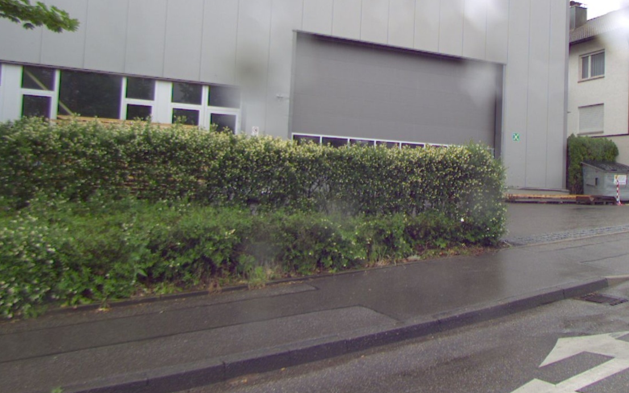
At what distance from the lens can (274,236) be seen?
6970 mm

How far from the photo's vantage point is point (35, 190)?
304 inches

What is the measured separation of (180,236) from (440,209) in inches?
157

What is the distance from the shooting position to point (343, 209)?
863 centimetres

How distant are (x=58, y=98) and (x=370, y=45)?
9438 mm

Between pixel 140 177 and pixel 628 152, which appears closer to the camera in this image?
pixel 140 177

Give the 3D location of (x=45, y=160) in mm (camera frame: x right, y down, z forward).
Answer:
(-3198, -436, 7282)

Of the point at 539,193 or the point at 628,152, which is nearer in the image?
the point at 539,193

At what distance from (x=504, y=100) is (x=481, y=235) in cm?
1286

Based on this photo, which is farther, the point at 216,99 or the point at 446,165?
the point at 216,99

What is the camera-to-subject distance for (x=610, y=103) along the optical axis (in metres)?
26.4

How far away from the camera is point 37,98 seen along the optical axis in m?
18.8

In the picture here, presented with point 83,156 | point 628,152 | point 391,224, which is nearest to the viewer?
point 83,156

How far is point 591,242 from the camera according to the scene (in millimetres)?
9295

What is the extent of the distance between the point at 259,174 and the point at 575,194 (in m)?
15.8

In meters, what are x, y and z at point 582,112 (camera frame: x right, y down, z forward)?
(14.28, -4.23, 28.33)

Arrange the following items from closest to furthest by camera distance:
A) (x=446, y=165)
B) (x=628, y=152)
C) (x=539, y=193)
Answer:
(x=446, y=165) < (x=539, y=193) < (x=628, y=152)

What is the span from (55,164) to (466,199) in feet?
19.3

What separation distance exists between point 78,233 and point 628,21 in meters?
26.6

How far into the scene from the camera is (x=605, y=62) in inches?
1068

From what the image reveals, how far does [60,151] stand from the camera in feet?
23.7

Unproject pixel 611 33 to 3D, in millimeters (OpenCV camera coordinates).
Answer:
(14948, -7875, 26276)

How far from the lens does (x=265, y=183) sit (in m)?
7.92
